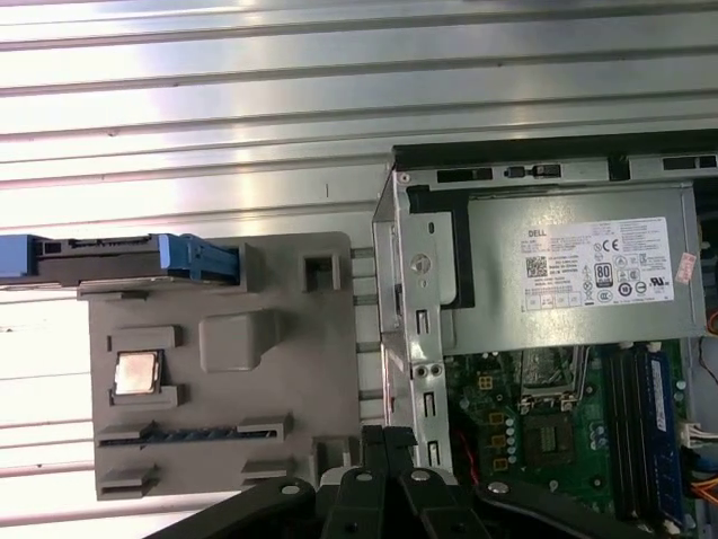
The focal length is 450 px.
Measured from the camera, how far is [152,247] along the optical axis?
0.723 feet

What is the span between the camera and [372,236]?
380mm

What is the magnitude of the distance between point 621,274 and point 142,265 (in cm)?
24.0

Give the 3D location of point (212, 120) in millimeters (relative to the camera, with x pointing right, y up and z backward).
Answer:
(-126, 128, -382)

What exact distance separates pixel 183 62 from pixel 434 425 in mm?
361

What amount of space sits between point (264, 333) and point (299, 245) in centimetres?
9.1

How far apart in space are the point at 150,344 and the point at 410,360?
24.4 cm

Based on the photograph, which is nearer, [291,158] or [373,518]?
[373,518]

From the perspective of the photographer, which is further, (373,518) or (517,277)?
(517,277)

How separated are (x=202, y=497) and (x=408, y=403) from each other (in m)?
0.246

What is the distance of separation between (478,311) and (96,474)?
338 mm

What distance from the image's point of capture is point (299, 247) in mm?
372

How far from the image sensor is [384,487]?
0.109 m

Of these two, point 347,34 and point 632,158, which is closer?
point 632,158

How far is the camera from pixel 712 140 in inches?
8.51

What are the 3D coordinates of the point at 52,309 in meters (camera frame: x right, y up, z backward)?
(-0.259, -0.034, -0.371)

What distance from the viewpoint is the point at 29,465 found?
0.365 m

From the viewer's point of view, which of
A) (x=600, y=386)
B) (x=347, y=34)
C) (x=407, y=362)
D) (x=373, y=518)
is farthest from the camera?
(x=347, y=34)

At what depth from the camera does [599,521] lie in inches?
3.77

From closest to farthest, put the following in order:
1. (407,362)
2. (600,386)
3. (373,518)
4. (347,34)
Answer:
(373,518) → (407,362) → (600,386) → (347,34)

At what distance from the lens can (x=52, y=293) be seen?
14.63 inches

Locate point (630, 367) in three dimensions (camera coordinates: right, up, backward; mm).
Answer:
(219, -79, -357)

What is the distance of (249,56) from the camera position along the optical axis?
0.386m
